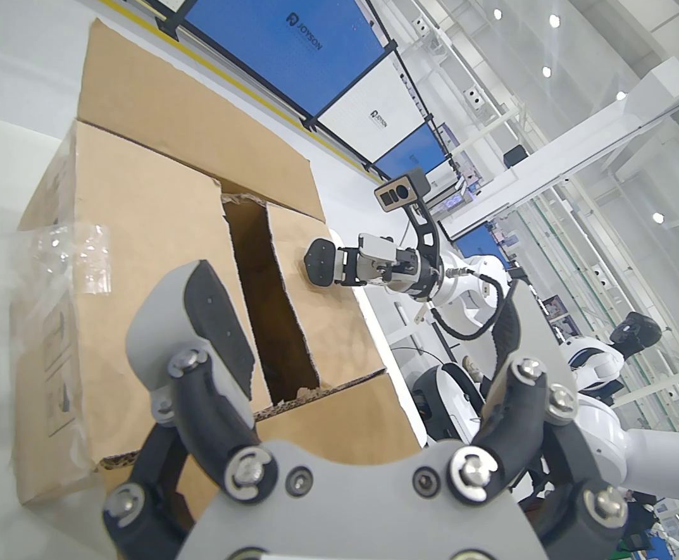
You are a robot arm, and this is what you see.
Is pixel 92,360 set back farther from the camera than pixel 603,208? -> Nope.
Pixel 533,90 closer than 6m to the lens? -> Nope.
Depth of pixel 135,4 from the viewer (metres)? -> It's 1.71m away.
depth from camera for pixel 443,21
Answer in metres. -> The depth is 7.93m.
How much is the distance from pixel 92,360 to pixel 443,21 (metres)? -> Just about 11.22m.
Which of the two, pixel 76,156 or pixel 415,281, is further from the camera? -> I think pixel 415,281.
